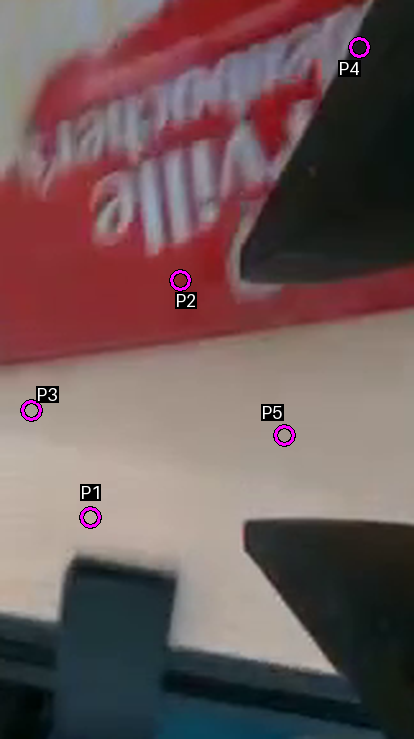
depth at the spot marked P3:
7 inches.
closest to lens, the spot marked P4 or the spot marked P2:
The spot marked P4.
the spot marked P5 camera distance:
7 inches.
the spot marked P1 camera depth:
7 inches.
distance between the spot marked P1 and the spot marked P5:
2 inches.
